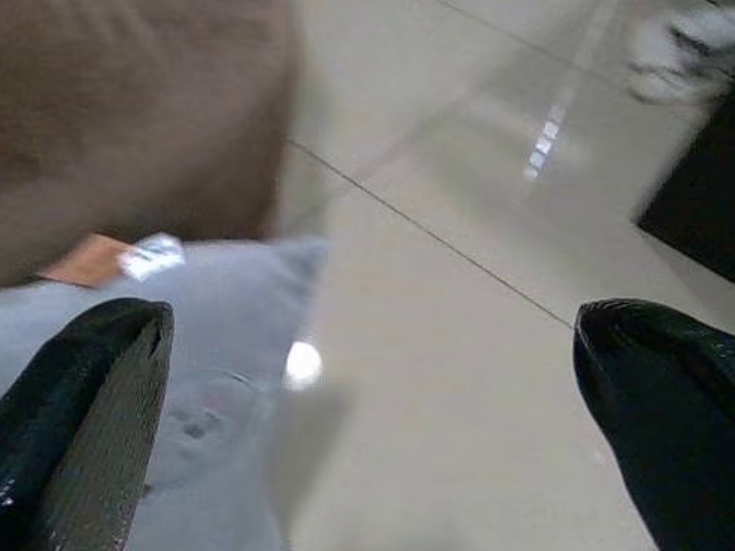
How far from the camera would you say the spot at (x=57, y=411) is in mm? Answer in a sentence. From the viewpoint of this photo, the spot at (x=57, y=411) is 63 millimeters away.
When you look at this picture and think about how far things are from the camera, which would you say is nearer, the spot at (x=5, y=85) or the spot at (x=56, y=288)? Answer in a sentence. Between the spot at (x=5, y=85) and the spot at (x=56, y=288), the one closer to the camera is the spot at (x=56, y=288).
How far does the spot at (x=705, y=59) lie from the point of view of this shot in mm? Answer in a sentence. The spot at (x=705, y=59) is at a depth of 1121 millimeters.
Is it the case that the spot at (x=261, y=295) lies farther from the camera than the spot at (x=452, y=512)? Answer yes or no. No.
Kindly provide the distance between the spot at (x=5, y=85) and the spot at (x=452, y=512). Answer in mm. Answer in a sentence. Going straight from the spot at (x=5, y=85) to the spot at (x=452, y=512) covers 548 millimeters.
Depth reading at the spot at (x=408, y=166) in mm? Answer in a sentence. From where the picture was taken, the spot at (x=408, y=166) is about 935 millimeters away.
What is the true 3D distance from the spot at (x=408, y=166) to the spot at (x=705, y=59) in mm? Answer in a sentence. From the spot at (x=408, y=166) to the spot at (x=705, y=59) it is 608 millimeters.
